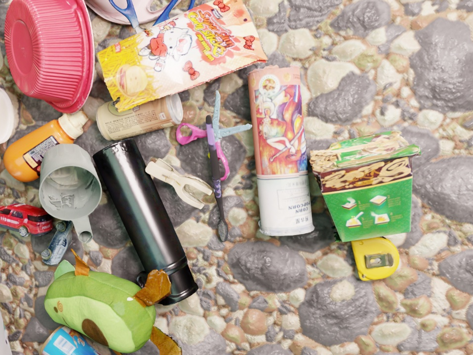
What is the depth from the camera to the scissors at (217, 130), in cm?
63.3
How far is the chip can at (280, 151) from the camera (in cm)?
59.8
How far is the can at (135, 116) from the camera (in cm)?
65.8
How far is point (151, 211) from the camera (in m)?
0.636
